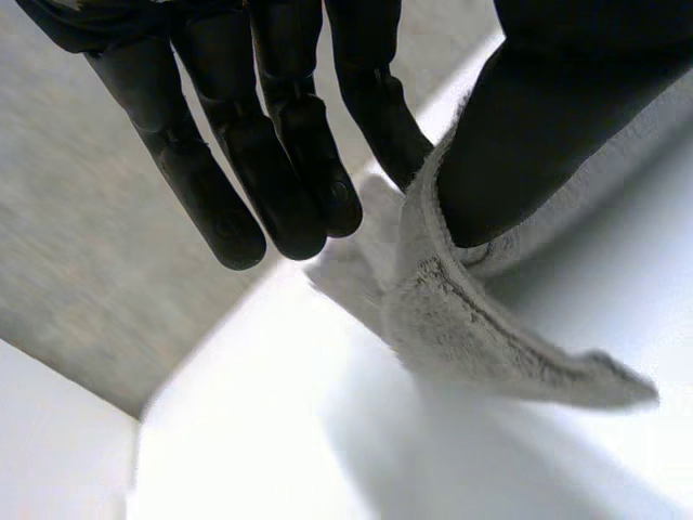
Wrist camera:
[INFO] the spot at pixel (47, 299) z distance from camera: 49.7 centimetres
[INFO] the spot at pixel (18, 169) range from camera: 46.2 centimetres
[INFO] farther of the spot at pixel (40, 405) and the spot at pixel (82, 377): The spot at pixel (82, 377)
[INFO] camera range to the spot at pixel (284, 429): 37.3 centimetres
